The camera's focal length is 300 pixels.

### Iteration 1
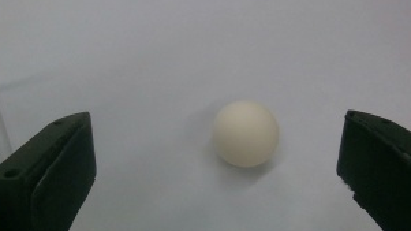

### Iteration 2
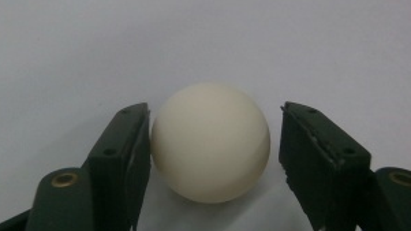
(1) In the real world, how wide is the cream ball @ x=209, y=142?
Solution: approx. 1.3 in
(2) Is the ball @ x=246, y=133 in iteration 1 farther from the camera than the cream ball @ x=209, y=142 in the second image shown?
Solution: yes
